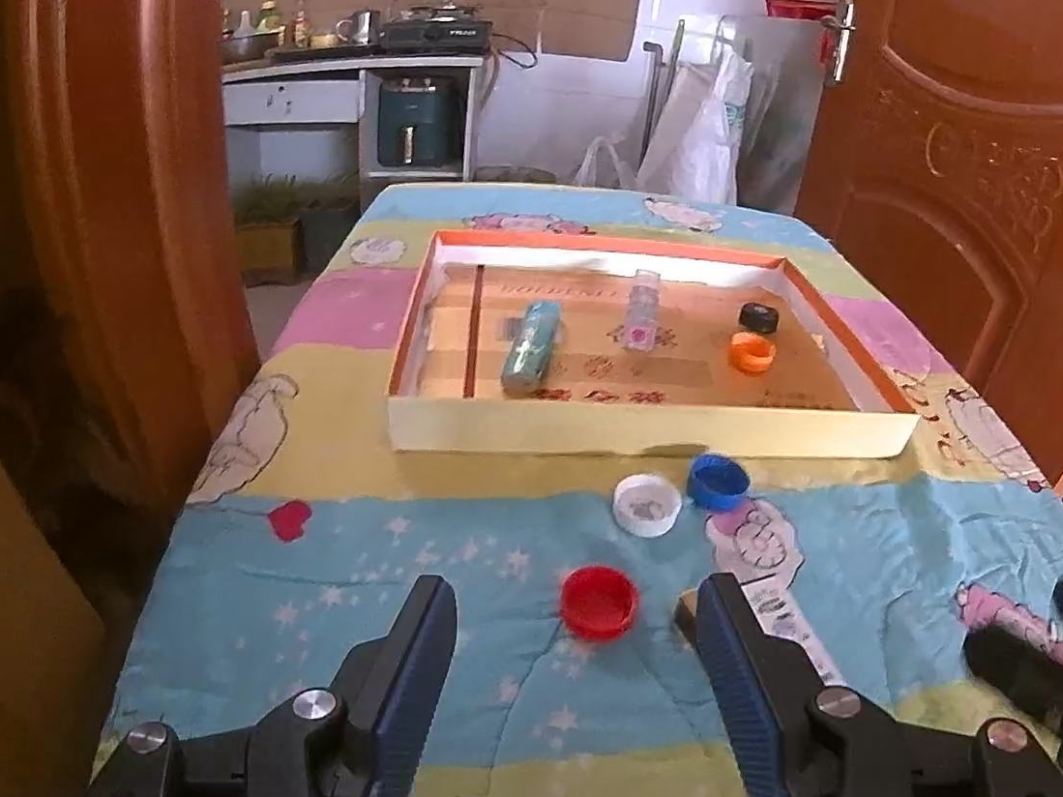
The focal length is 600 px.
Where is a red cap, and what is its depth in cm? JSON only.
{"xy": [599, 603], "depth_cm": 23.0}
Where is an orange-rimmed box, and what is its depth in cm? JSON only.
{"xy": [438, 401], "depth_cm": 27.1}
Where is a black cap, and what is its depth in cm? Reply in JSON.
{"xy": [760, 319], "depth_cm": 41.5}
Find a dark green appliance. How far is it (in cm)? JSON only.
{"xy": [417, 113], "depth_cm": 157.0}
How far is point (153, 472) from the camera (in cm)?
22.9
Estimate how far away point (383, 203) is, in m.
0.59
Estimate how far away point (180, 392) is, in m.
0.25
